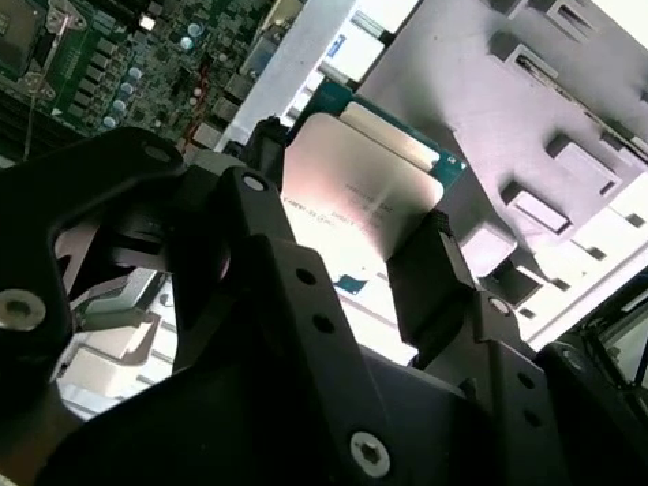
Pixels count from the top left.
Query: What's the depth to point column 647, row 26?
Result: About 0.356m from the camera.
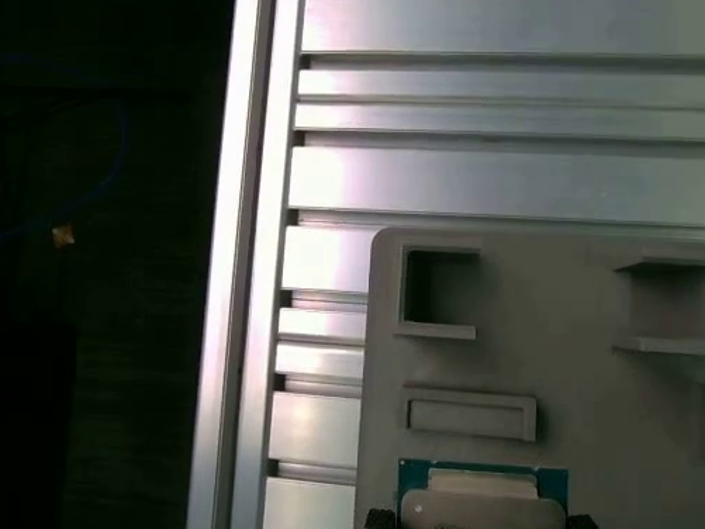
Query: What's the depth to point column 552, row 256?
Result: About 0.252m from the camera.
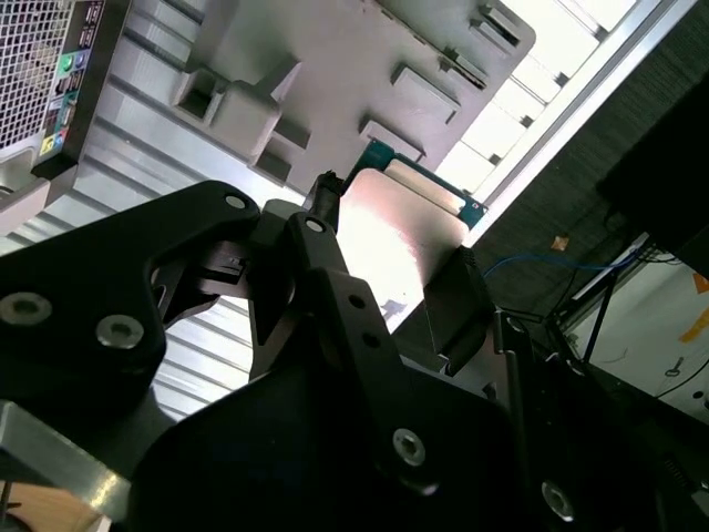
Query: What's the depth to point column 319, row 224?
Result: About 0.117m from the camera.
